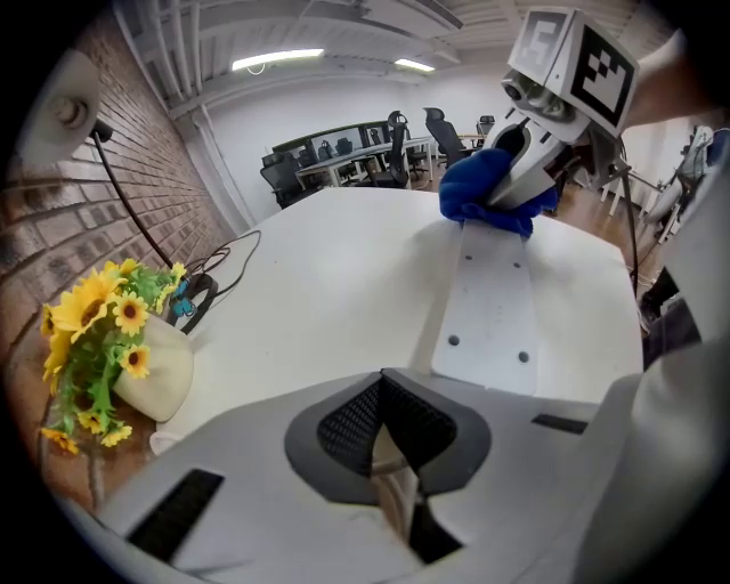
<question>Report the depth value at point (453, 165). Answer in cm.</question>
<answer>That's 15.0 centimeters.</answer>
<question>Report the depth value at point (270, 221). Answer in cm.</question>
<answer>That's 45.5 centimeters.</answer>
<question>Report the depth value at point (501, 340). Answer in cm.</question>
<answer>That's 9.7 centimeters.</answer>
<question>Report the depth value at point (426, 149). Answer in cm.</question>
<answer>That's 281.5 centimeters.</answer>
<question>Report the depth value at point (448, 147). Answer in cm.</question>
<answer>That's 142.7 centimeters.</answer>
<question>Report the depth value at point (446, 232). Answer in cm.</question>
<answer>That's 21.4 centimeters.</answer>
